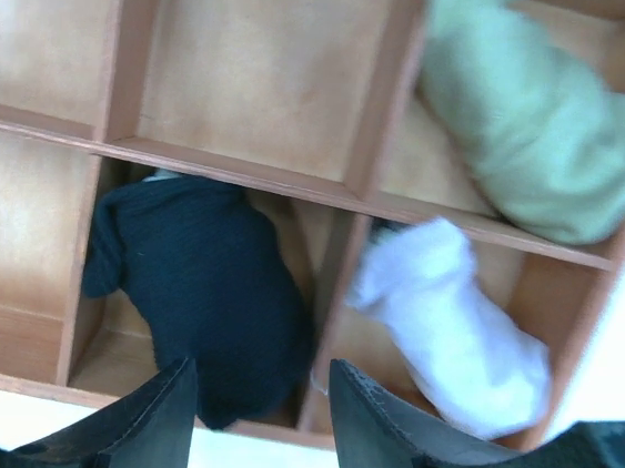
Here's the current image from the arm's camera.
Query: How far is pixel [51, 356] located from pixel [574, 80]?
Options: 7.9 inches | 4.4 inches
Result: 7.9 inches
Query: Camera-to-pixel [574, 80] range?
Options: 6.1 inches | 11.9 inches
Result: 6.1 inches
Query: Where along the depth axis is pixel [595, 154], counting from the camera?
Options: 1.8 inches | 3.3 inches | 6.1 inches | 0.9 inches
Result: 6.1 inches
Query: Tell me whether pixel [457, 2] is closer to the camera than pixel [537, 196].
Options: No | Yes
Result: Yes
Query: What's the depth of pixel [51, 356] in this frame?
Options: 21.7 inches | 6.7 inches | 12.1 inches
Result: 6.7 inches
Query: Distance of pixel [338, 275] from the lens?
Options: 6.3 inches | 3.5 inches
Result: 6.3 inches
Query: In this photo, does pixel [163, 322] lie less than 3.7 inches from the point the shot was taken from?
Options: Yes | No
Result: No
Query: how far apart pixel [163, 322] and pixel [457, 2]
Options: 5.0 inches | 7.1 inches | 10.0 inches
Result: 5.0 inches
